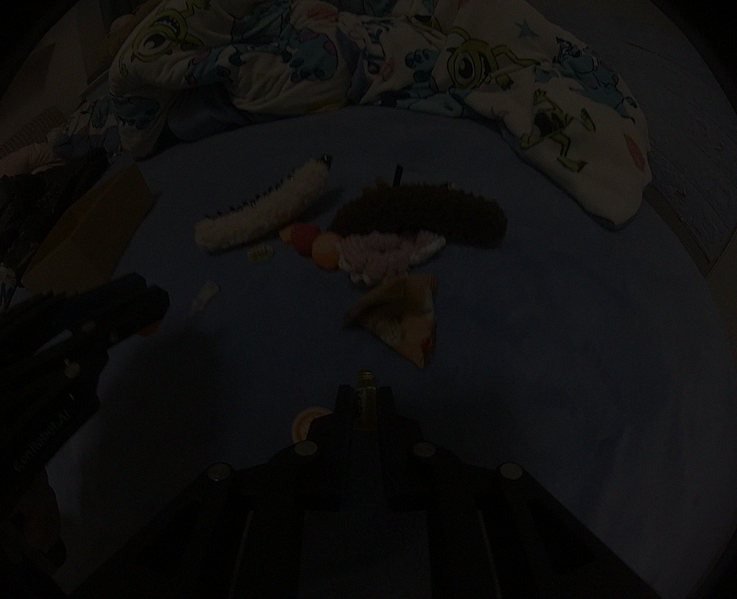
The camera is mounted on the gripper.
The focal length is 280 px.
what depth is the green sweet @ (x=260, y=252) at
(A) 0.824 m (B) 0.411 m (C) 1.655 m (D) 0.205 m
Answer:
(D) 0.205 m
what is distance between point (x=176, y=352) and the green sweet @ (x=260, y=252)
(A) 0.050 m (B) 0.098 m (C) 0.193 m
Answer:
(B) 0.098 m
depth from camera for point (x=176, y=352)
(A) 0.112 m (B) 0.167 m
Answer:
(B) 0.167 m
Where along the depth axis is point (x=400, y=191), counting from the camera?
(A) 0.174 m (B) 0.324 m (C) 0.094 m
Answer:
(A) 0.174 m
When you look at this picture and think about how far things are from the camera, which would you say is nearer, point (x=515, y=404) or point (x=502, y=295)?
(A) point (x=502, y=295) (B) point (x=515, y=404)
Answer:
(B) point (x=515, y=404)
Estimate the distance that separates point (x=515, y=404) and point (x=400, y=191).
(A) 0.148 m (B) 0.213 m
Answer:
(A) 0.148 m
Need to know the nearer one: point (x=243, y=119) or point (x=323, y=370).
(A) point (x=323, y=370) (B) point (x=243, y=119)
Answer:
(A) point (x=323, y=370)
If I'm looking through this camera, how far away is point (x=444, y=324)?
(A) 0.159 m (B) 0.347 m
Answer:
(A) 0.159 m
